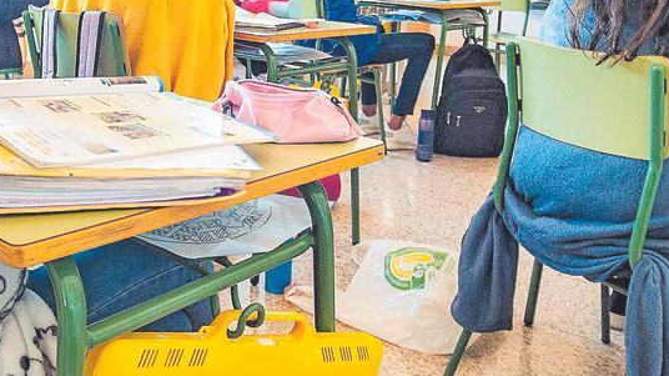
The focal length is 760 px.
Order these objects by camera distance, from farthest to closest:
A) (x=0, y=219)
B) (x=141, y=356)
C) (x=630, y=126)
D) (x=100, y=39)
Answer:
(x=100, y=39) > (x=630, y=126) > (x=141, y=356) > (x=0, y=219)

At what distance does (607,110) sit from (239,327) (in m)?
0.81

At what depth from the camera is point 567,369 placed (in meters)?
1.92

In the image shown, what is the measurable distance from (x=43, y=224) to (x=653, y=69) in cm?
99

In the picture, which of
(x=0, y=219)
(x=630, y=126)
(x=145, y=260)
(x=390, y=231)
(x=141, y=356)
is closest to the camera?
(x=0, y=219)

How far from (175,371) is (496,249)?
1.02 meters

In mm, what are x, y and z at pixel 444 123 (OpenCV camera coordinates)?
(501, -309, 3648)

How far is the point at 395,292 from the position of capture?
2.06m

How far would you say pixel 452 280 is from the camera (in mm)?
2081

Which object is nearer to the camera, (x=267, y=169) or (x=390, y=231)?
(x=267, y=169)

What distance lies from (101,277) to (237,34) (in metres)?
1.65

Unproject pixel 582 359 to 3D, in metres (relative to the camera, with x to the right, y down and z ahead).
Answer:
(0.58, 0.40, 1.97)

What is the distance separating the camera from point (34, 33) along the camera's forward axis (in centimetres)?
226

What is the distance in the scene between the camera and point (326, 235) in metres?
1.04

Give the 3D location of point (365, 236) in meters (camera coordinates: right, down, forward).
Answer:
(0.09, 0.16, 2.59)

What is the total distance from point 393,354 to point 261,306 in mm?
1078

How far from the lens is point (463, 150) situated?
12.0ft

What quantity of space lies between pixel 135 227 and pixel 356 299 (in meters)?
1.40

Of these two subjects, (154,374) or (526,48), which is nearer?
(154,374)

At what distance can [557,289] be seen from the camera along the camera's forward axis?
2363 millimetres

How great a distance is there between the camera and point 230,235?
109 cm

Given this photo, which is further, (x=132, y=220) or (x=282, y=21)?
(x=282, y=21)

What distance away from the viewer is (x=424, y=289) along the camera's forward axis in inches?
80.6
